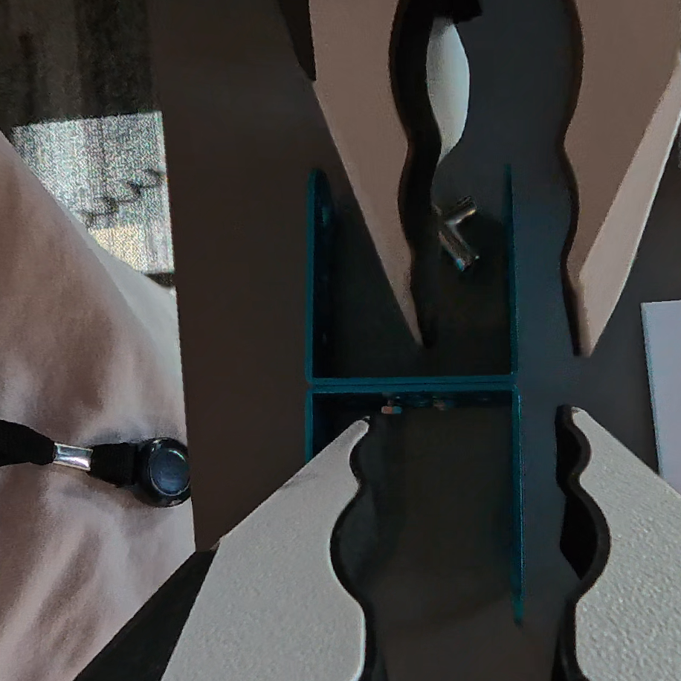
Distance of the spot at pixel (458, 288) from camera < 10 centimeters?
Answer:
no
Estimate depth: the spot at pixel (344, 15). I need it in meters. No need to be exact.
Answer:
0.14 meters
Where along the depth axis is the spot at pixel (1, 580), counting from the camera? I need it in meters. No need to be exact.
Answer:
0.26 meters
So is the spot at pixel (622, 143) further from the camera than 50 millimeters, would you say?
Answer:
yes
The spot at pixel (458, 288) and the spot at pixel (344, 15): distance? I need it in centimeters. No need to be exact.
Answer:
8 centimeters
